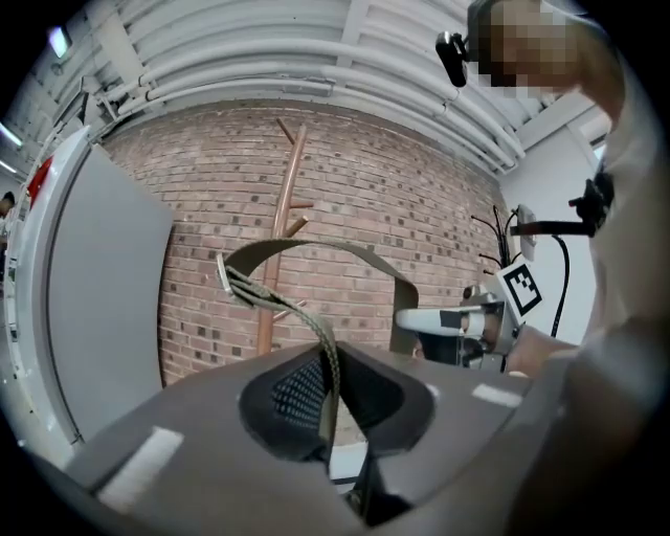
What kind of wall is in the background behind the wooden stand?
A brick wall
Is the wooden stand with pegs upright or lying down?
The wooden stand is upright, leaning slightly in this view.
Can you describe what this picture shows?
A fisheye view from a gripper shows a greenish-grey strap looped in front of it, with a wooden peg stand against a brick wall, a large grey-white cabinet-like object on the left, and a person with a blurred face holding equipment on the right.
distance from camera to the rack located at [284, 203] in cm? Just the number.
36.0
